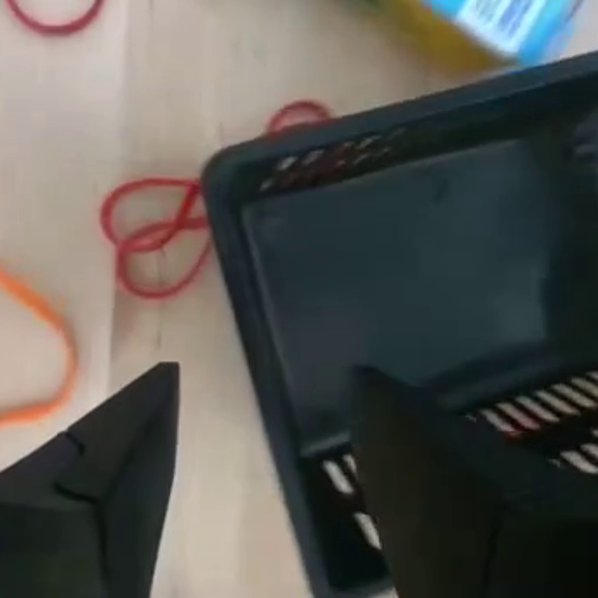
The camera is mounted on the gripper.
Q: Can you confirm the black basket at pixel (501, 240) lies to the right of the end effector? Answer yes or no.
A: Yes
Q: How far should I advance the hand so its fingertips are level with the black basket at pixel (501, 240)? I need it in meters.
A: 0.083 m more.
